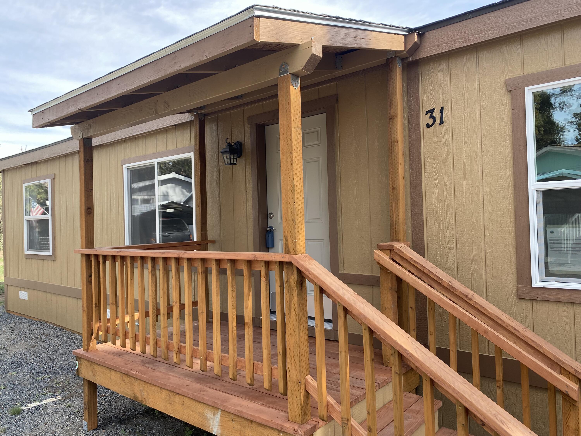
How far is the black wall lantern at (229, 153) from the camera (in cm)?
477.1
